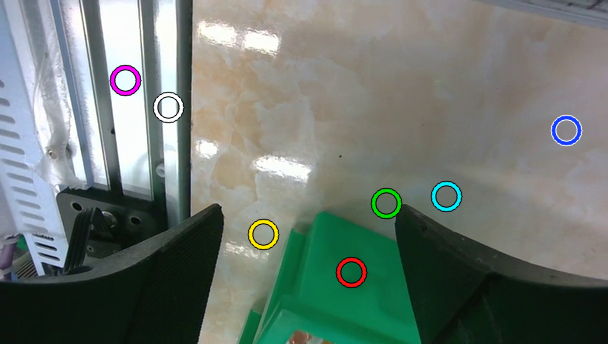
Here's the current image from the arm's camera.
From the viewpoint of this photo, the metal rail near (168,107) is 169 mm away.
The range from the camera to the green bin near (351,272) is 149 mm.
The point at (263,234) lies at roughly 202 mm from the camera.
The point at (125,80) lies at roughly 165 mm from the camera.
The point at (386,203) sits 176 mm from the camera.
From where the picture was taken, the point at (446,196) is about 169 mm away.
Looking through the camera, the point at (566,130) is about 142 mm away.
